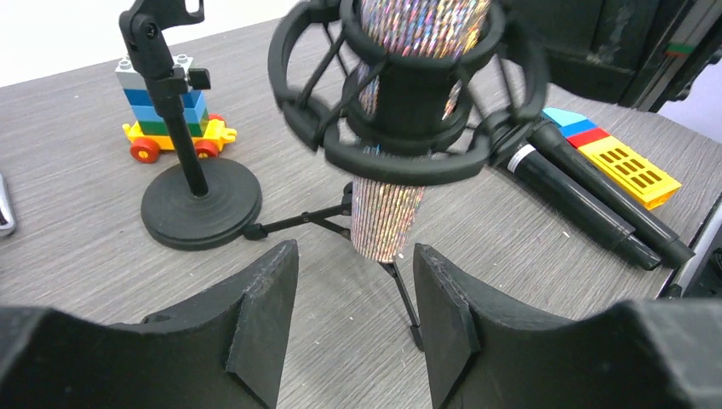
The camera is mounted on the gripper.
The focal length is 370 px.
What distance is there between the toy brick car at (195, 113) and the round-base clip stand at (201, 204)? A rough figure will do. Approx. 10cm.
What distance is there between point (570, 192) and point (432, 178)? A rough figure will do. Approx. 34cm.
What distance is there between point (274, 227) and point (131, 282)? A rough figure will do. Approx. 13cm.
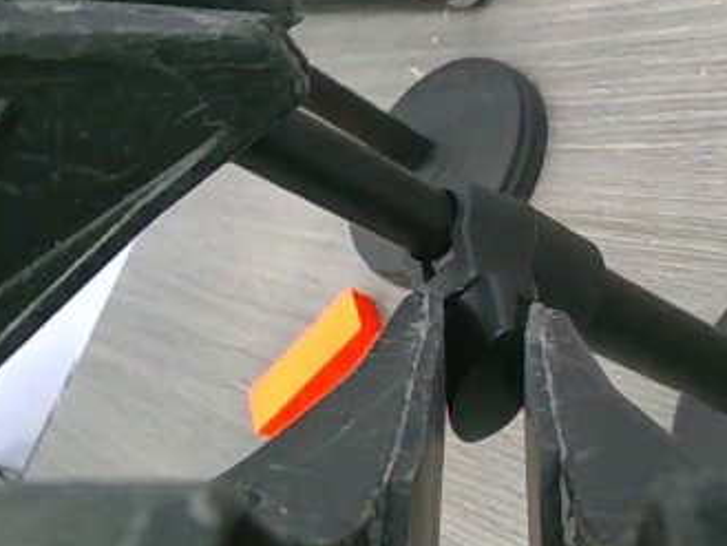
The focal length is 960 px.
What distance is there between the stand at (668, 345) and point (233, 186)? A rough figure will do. Approx. 44cm.
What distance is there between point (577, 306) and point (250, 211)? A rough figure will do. Approx. 41cm.
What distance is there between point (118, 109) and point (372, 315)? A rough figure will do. Approx. 30cm.
